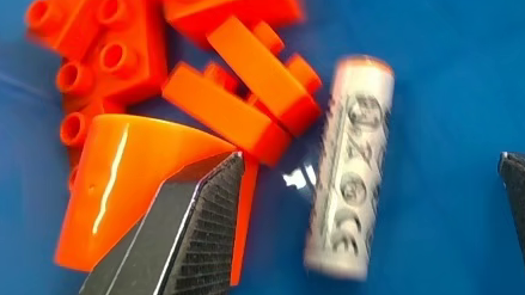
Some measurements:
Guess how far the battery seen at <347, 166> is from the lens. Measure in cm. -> 10.3 cm.
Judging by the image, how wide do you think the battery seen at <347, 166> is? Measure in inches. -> 0.6 in.
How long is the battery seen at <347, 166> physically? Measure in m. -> 0.050 m.
